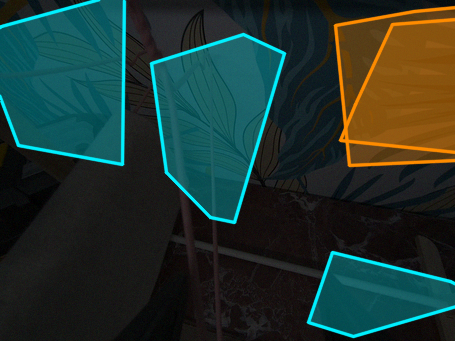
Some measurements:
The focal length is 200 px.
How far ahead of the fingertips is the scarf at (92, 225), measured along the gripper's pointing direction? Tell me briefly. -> 4.0 inches more.
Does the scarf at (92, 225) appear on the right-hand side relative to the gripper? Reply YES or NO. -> NO
